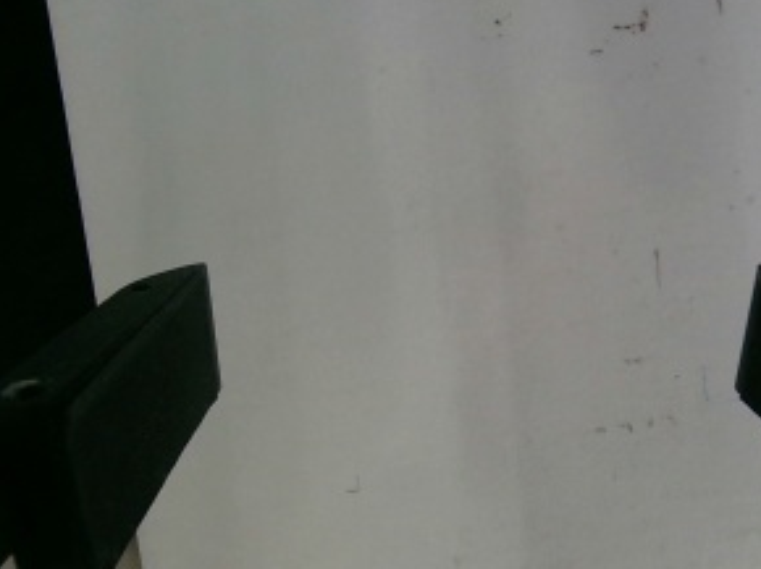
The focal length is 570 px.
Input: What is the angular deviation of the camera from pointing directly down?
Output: 10°
